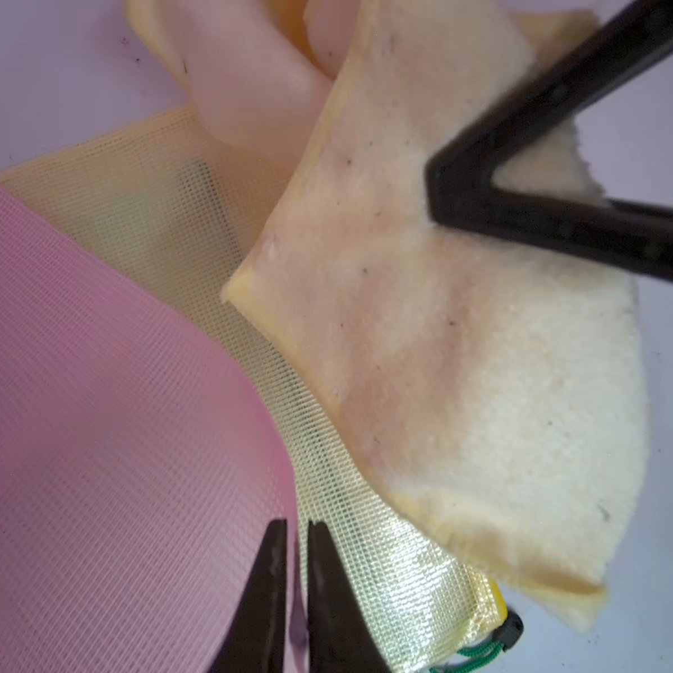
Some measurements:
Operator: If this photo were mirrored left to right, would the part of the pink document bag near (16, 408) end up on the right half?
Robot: yes
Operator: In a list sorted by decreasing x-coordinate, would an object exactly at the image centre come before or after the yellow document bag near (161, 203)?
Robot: before
